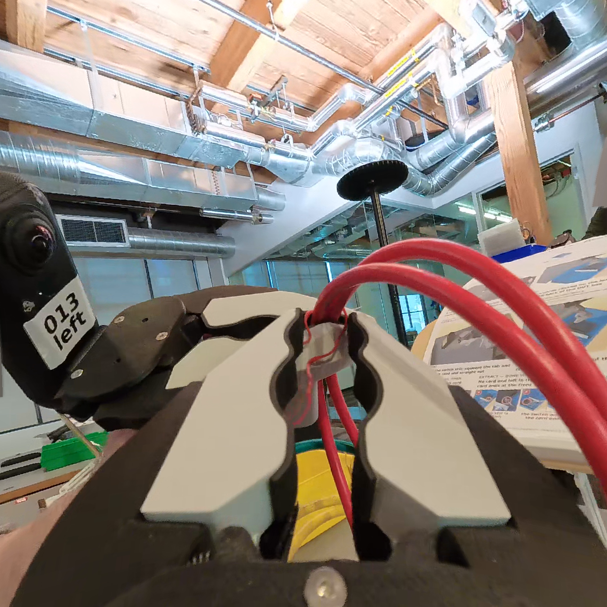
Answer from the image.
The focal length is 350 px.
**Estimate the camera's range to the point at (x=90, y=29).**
2794 millimeters

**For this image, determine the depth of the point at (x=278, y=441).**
74 millimeters

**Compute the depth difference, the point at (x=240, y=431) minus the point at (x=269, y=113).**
-3143 millimeters

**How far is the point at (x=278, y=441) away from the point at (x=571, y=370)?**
61 millimeters

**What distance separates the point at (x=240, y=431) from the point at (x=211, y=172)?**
4156 millimeters

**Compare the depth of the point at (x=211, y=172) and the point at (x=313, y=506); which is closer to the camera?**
the point at (x=313, y=506)

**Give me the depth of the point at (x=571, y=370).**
65 millimeters

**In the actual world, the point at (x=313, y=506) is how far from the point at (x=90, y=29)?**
3446 millimeters

